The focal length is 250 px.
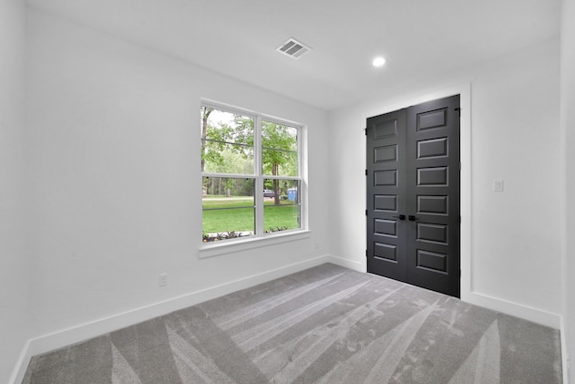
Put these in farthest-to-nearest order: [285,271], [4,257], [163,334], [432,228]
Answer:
[285,271] > [432,228] > [163,334] > [4,257]

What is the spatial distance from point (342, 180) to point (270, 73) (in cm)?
198

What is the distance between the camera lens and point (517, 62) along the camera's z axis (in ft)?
7.98

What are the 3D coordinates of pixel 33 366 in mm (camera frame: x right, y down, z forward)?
(-1807, 1237, 1771)

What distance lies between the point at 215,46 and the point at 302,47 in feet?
2.74

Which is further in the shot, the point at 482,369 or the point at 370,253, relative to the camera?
the point at 370,253

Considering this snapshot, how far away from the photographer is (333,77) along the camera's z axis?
9.90ft

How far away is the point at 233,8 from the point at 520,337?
11.6ft

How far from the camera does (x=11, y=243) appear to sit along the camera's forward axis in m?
1.58

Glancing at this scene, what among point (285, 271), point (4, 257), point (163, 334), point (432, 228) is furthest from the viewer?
point (285, 271)

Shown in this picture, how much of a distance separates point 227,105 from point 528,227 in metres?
3.40

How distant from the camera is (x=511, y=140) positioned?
246cm

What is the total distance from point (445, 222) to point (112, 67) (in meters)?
3.78

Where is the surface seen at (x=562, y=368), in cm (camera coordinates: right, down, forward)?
(190, 122, 171)

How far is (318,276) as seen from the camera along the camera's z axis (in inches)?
139

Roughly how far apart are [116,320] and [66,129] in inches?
66.1

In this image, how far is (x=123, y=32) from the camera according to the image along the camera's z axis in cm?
218

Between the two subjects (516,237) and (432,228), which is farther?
(432,228)

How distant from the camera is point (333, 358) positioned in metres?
1.84

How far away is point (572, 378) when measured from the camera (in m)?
1.19

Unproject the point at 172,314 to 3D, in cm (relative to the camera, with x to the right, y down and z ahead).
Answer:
(-115, 122, 249)

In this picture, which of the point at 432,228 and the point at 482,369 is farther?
the point at 432,228

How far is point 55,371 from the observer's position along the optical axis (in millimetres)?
1718
